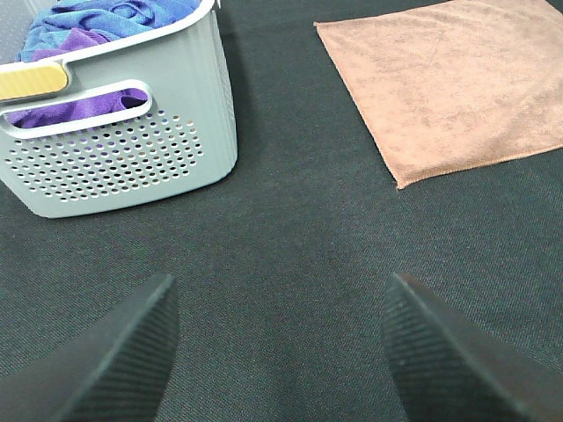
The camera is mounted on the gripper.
depth from camera for the spot at (47, 192)
Tell me briefly. About 16.6 inches.
depth from camera for the spot at (305, 254)
Tell me briefly. About 16.3 inches.
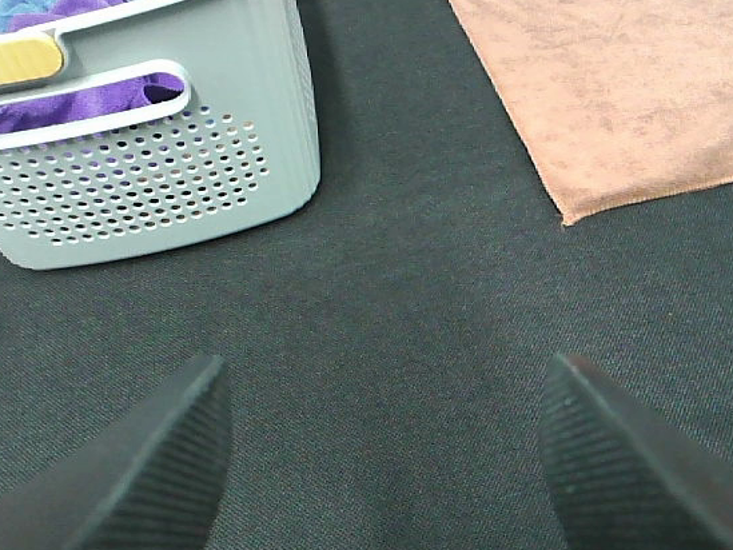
depth from camera for the spot at (530, 366)
Tell me briefly. About 15.4 inches.
depth from camera for the spot at (390, 246)
Tell me briefly. About 18.0 inches.
